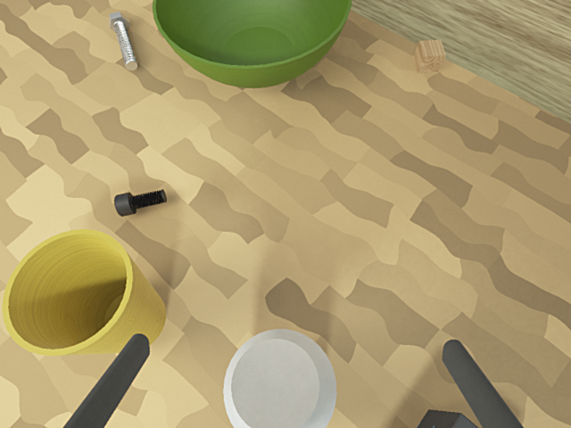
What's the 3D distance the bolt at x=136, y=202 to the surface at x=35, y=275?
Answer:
10.6 cm.
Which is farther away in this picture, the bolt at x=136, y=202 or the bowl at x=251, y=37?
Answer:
The bowl.
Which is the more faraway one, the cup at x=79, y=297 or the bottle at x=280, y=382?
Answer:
The cup.
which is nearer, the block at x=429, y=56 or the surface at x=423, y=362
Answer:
The surface at x=423, y=362.
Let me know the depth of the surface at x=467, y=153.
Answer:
33.7 cm.
